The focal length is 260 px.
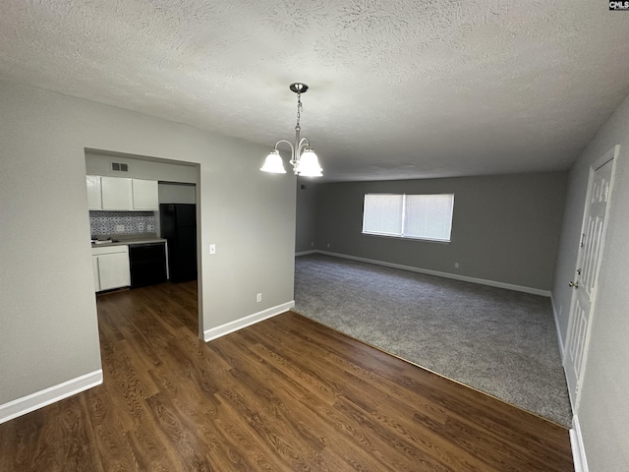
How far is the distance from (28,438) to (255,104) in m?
2.83

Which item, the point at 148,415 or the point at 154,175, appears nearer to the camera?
the point at 148,415

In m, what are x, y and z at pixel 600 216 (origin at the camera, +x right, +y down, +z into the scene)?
(2.24, -0.15, 2.00)

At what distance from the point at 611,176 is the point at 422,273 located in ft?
15.8

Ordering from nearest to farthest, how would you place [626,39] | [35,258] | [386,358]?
[626,39] → [35,258] → [386,358]

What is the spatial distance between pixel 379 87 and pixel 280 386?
251 cm

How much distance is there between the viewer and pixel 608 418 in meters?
1.33

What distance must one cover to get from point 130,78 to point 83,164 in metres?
0.94

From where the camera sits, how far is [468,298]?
4.69m

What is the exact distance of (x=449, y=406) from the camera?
6.97 ft

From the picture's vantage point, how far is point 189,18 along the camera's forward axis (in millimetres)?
1074

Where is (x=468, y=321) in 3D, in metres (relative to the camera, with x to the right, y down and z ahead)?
(2.26, 1.25, 3.76)

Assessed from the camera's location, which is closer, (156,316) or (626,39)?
(626,39)

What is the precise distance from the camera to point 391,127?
2438 millimetres

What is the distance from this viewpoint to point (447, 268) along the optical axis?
20.0ft

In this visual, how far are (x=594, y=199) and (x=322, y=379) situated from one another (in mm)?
3001

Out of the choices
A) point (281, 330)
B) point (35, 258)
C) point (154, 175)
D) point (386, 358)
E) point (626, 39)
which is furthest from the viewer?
point (154, 175)

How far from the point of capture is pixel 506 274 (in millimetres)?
5328

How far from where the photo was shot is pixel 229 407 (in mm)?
2053

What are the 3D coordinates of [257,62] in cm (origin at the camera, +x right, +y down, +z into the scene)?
(-31, -94, 139)

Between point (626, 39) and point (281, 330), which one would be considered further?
point (281, 330)

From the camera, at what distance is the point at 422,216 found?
257 inches

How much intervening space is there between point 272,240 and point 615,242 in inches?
127
